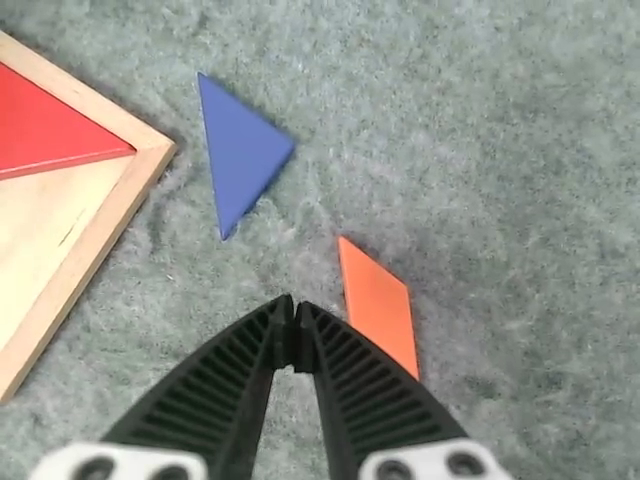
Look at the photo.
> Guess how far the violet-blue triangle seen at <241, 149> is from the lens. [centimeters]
about 18.0 centimeters
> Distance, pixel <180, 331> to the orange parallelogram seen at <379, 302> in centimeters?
about 8.2 centimeters
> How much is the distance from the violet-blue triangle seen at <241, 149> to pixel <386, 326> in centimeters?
about 9.2 centimeters
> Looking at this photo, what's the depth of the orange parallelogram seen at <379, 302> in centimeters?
about 18.4 centimeters
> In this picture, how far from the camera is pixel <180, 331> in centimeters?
about 18.3 centimeters
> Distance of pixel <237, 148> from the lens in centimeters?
about 18.0 centimeters
